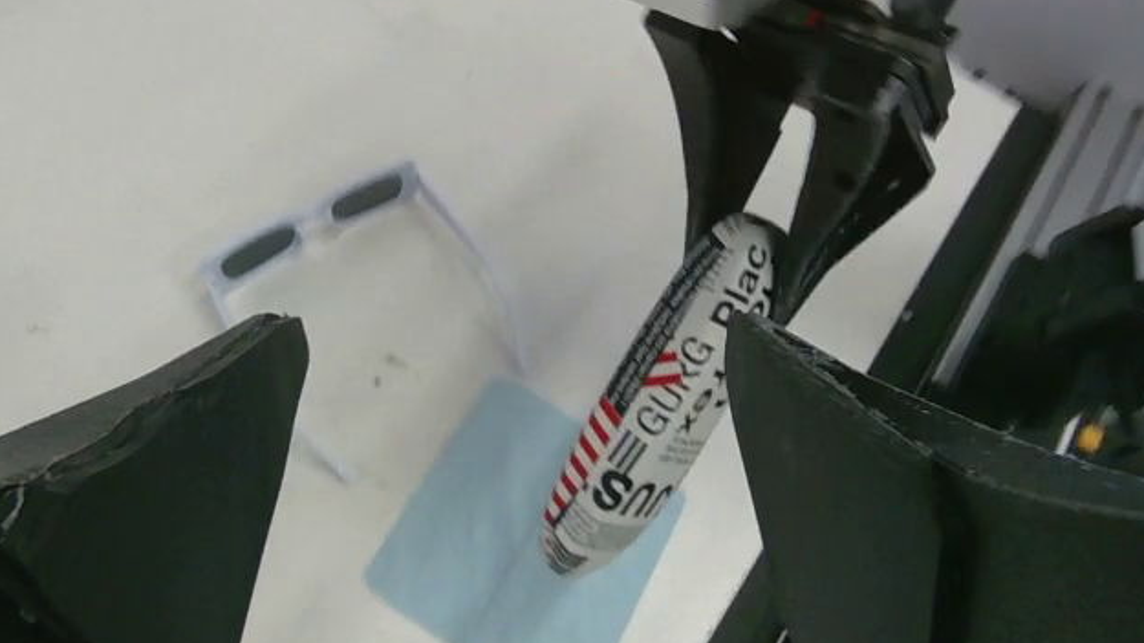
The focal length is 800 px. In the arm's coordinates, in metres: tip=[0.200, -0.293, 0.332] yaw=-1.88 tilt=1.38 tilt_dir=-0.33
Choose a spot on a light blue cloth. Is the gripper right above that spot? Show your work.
Light blue cloth: pixel (473, 557)
Spot straight below the gripper: (447, 569)
Gap right in the picture ≈ 0.014 m
Gap up in the picture ≈ 0.006 m
Picture right, in the arm's axes = (cos(yaw), sin(yaw)) = (cos(-1.88), sin(-1.88)) = (-0.304, -0.953)
Picture up, in the arm's axes = (-sin(yaw), cos(yaw)) = (0.953, -0.304)
Move = gap right * picture right + gap up * picture up = 0.014 * (-0.304, -0.953) + 0.006 * (0.953, -0.304) = (0.001, -0.015) m
Goal = tip + move = (0.200, -0.293) + (0.001, -0.015) = (0.201, -0.308) m
Distance to move = sqrt(0.001^2 + (-0.015)^2) = 0.015 m
Lined up (within 0.02 m)? 0.015 < 0.02, so yes
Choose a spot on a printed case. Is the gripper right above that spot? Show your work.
Printed case: pixel (648, 411)
Spot straight below the gripper: (447, 569)
Gap right in the picture ≈ 0.063 m
Gap up in the picture ≈ 0.032 m
Picture right, in the arm's axes = (cos(yaw), sin(yaw)) = (cos(-1.88), sin(-1.88)) = (-0.304, -0.953)
Picture up, in the arm's axes = (-sin(yaw), cos(yaw)) = (0.953, -0.304)
Move = gap right * picture right + gap up * picture up = 0.063 * (-0.304, -0.953) + 0.032 * (0.953, -0.304) = (0.011, -0.070) m
Goal = tip + move = (0.200, -0.293) + (0.011, -0.070) = (0.211, -0.363) m
Distance to move = sqrt(0.011^2 + (-0.070)^2) = 0.071 m
Lined up (within 0.02 m)? 0.071 >= 0.02, so no
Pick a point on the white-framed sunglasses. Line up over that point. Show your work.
White-framed sunglasses: pixel (326, 224)
Spot straight below the gripper: (447, 569)
Gap right in the picture ≈ -0.088 m
Gap up in the picture ≈ 0.204 m
Picture right, in the arm's axes = (cos(yaw), sin(yaw)) = (cos(-1.88), sin(-1.88)) = (-0.304, -0.953)
Picture up, in the arm's axes = (-sin(yaw), cos(yaw)) = (0.953, -0.304)
Move = gap right * picture right + gap up * picture up = -0.088 * (-0.304, -0.953) + 0.204 * (0.953, -0.304) = (0.221, 0.022) m
Goal = tip + move = (0.200, -0.293) + (0.221, 0.022) = (0.421, -0.271) m
Distance to move = sqrt(0.221^2 + 0.022^2) = 0.222 m
Lined up before the move (within 0.02 m)? 0.222 >= 0.02, so no
